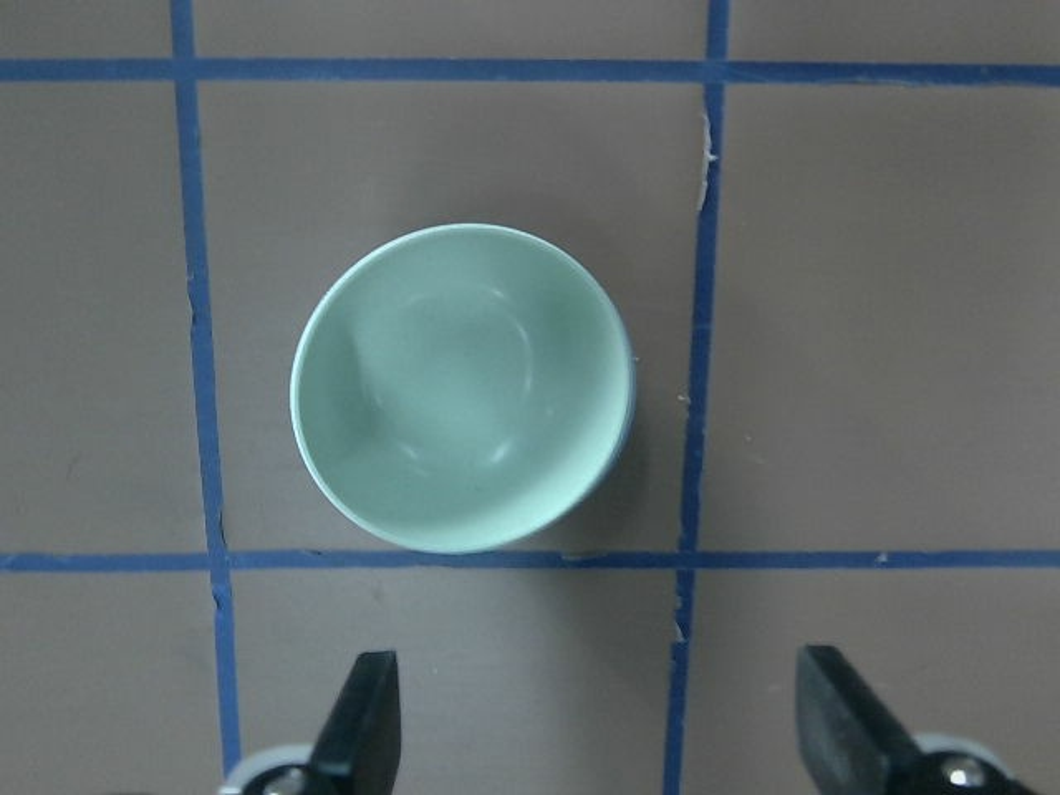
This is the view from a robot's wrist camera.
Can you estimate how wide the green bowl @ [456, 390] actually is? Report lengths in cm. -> 13.8 cm
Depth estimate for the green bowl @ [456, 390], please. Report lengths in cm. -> 36.7 cm
